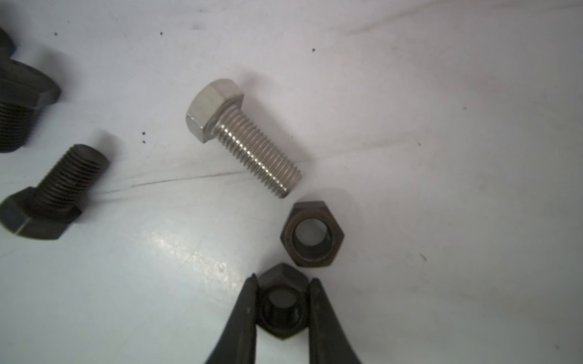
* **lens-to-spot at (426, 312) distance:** 100 mm
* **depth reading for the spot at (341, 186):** 97 mm
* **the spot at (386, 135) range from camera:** 94 mm
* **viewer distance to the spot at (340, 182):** 97 mm
